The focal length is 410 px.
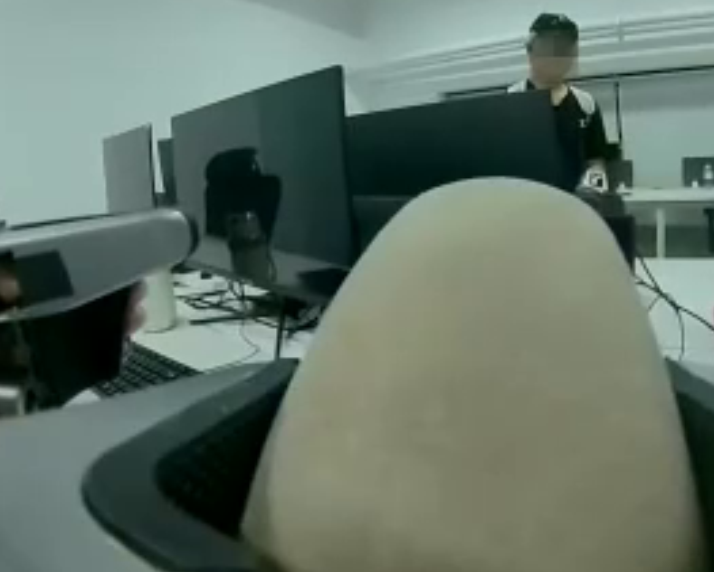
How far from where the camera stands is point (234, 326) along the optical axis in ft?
2.918

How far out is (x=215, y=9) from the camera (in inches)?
111.88

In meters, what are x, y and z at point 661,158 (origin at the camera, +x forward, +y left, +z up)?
(2.726, -2.564, 0.974)

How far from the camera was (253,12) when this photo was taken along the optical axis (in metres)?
3.100

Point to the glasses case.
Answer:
(479,380)

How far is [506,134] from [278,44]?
332.8cm

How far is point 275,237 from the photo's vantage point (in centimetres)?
72.3

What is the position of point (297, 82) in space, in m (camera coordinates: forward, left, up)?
(0.585, 0.104, 0.304)

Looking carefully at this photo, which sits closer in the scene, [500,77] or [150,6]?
[150,6]

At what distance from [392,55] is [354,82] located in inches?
21.12

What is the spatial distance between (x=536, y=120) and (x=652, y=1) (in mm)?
3039

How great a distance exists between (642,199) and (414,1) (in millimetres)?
3083

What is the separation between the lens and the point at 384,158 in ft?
3.275

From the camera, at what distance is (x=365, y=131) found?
3.342 feet

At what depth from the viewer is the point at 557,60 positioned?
114.2cm

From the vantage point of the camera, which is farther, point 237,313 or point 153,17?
point 153,17

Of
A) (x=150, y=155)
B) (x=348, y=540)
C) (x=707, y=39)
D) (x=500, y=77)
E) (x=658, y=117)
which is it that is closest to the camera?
(x=348, y=540)

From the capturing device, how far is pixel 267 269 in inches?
30.23
